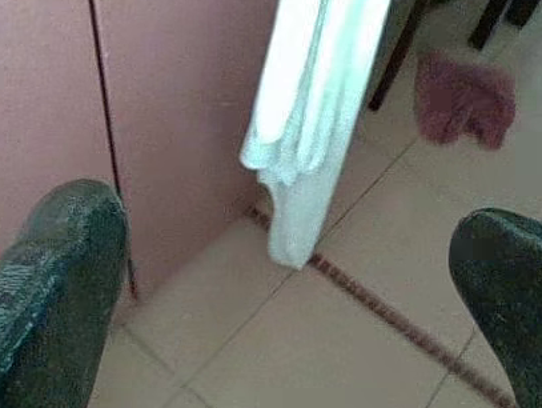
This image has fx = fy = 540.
[request] The spot at (x=187, y=118) or the spot at (x=513, y=258): which one is nearer the camera?
A: the spot at (x=187, y=118)
B: the spot at (x=513, y=258)
[reply] B
[request] Need the farther of the spot at (x=312, y=339) and the spot at (x=353, y=23) from the camera.
A: the spot at (x=353, y=23)
B: the spot at (x=312, y=339)
[reply] B
[request] Compute the depth of the spot at (x=73, y=404) in camera coordinates.
A: 8.1 inches
B: 2.9 inches
C: 13.5 inches
D: 4.8 inches
[reply] B
[request] Verify: the spot at (x=225, y=227) has smaller depth from the camera than the spot at (x=520, y=299).
A: Yes
B: No
[reply] B
